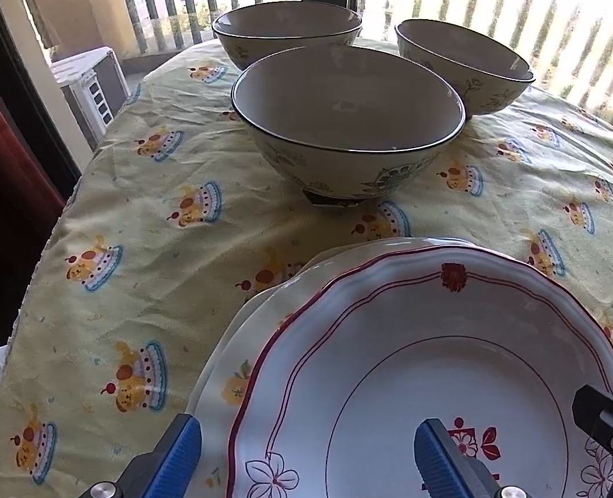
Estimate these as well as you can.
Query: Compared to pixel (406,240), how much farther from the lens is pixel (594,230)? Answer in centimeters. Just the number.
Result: 7.1
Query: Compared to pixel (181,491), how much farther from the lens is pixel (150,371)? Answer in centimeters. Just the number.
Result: 8.0
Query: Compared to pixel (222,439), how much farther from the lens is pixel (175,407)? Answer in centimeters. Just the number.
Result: 4.3
